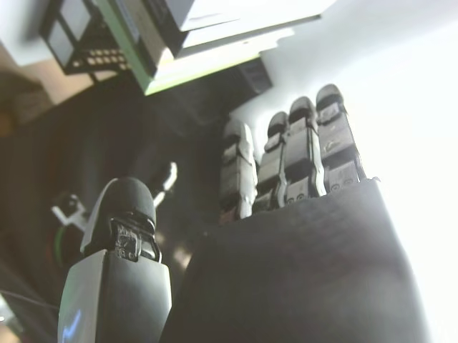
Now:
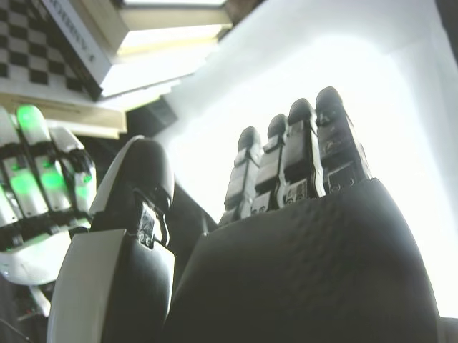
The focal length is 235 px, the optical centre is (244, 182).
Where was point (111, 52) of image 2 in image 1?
out of view
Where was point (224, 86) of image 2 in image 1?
[348, 45]
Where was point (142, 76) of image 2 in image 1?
[241, 16]
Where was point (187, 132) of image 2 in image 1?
[281, 104]
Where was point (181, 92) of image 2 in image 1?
[282, 52]
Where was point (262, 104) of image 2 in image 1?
[404, 76]
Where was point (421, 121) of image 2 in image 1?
out of view
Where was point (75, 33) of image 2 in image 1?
out of view
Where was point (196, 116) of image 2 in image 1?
[297, 84]
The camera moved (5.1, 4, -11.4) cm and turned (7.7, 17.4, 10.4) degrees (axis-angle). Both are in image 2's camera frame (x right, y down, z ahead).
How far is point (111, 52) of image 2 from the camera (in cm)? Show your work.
Same point in image 1: out of view, so can't triangulate
Depth: about 21.3 cm
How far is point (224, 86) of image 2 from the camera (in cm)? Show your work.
Same point in image 1: (348, 45)
Lens distortion: small
Corrected for the turn = (348, 45) rotated by (-7.7, -17.4, -10.4) degrees = (247, 83)
Parallax in x = 247 - 224 = 23 px
Pixels from centre = 247 - 244 = 3 px
Depth = (focal length * move right - pixels from centre * move ahead) / parallax = (235 * 5.1 - 3 * (-11.4)) / 23 = (1198.5 - (-34.2)) / 23 = 1232.7 / 23 = 53.6 cm
